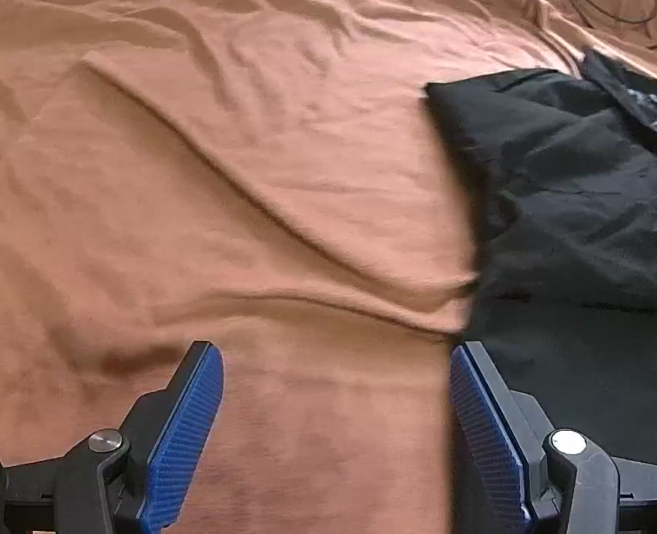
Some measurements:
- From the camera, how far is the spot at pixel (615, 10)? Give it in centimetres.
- 50.7 centimetres
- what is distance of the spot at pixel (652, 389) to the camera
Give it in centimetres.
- 22.3 centimetres
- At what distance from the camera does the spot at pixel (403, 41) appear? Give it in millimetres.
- 408 millimetres
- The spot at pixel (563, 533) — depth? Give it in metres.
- 0.056 metres
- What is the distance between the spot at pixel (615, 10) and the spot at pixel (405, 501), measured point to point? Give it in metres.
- 0.685 metres
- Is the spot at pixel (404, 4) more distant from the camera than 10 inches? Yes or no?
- yes
